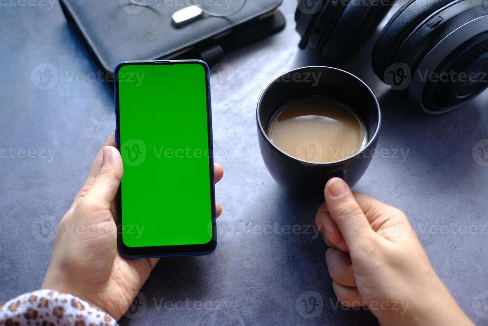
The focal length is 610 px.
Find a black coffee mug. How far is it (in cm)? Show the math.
Location: (315, 86)
Edges: (297, 193), (334, 68)
Size in pixels = √((334 - 297)² + (193 - 68)²) = 130 px
Real size ≈ 9.8 cm
Depth = focal length · real size / size in pixels = 610 · 9.8 / 130 = 46.0 cm
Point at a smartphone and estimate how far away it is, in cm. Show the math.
Location: (164, 158)
Edges: (161, 61), (168, 255)
Size in pixels = √((168 - 161)² + (255 - 61)²) = 194 px
Real size ≈ 15.3 cm
Depth = focal length · real size / size in pixels = 610 · 15.3 / 194 = 48.1 cm
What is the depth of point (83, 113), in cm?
57.6
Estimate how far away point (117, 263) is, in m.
0.484
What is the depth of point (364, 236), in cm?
43.6
